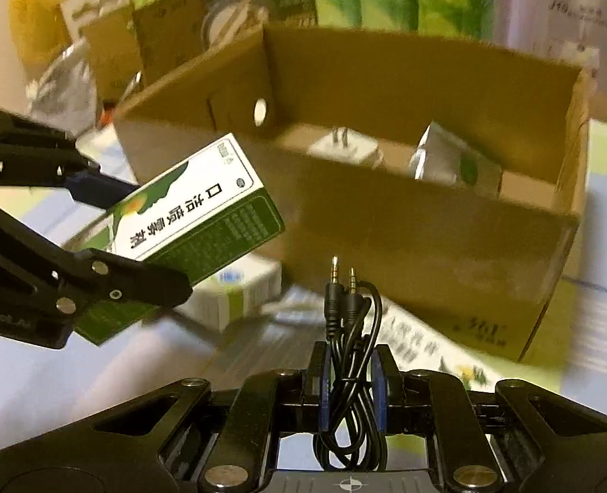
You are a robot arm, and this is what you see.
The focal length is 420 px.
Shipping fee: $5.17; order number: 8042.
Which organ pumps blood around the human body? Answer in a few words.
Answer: The heart
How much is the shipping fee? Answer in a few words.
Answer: $5.17
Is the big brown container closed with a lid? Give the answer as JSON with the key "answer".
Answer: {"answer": "no"}
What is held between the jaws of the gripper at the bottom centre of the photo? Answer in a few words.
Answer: A bundled black cable
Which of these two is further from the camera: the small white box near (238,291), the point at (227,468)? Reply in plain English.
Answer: My answer is the small white box near (238,291).
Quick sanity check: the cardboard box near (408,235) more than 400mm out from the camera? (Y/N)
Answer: N
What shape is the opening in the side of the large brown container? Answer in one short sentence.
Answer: The opening is oval.
